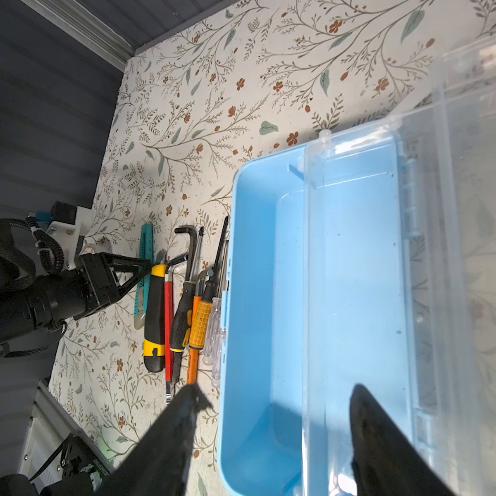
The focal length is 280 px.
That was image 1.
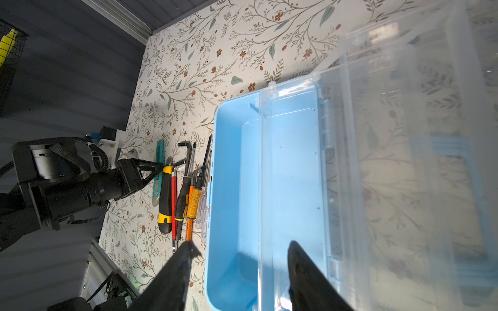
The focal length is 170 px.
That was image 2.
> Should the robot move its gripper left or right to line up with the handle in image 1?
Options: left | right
left
